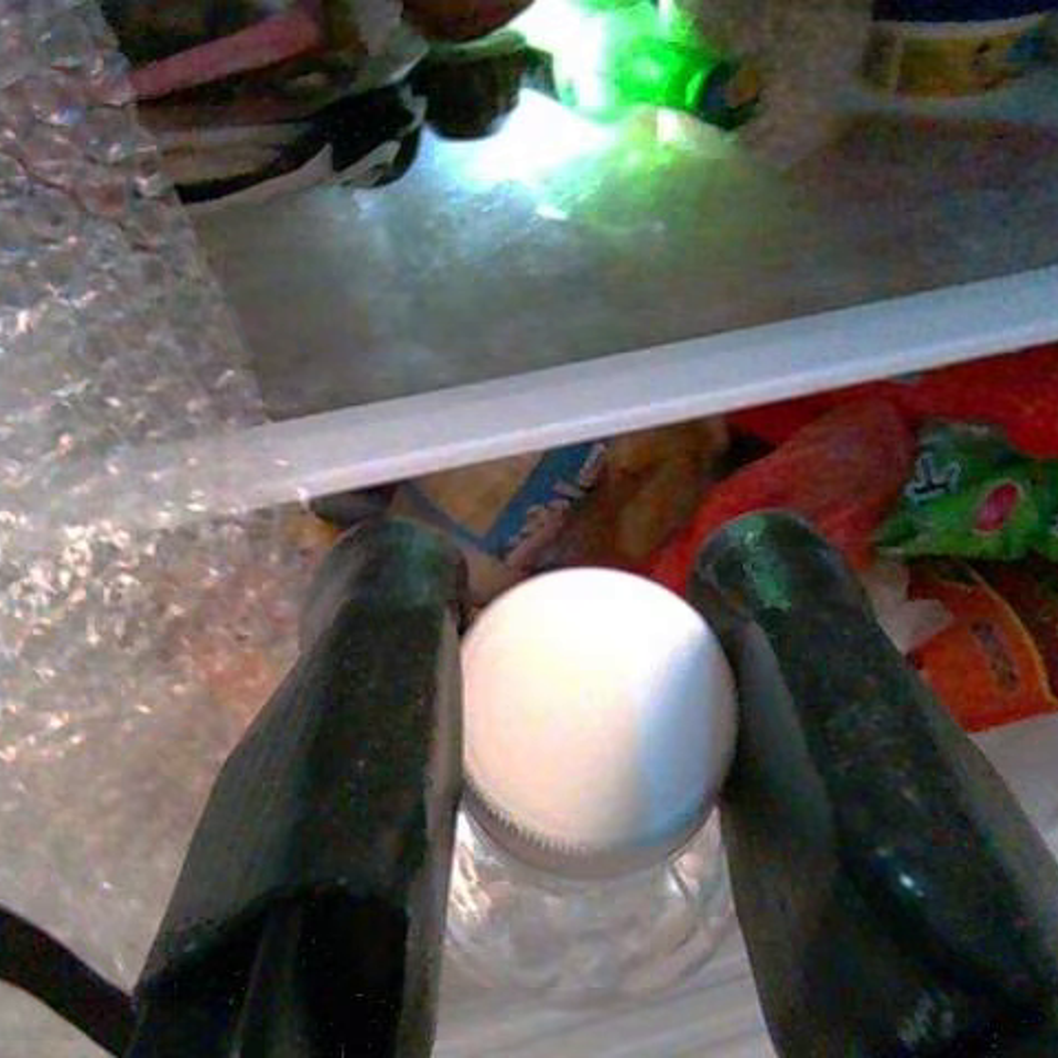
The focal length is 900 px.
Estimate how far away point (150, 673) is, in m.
0.192
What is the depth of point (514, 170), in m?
0.439
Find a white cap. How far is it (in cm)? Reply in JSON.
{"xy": [600, 684], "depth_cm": 7.9}
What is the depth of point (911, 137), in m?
0.428
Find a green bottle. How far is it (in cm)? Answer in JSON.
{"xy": [613, 56], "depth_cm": 45.2}
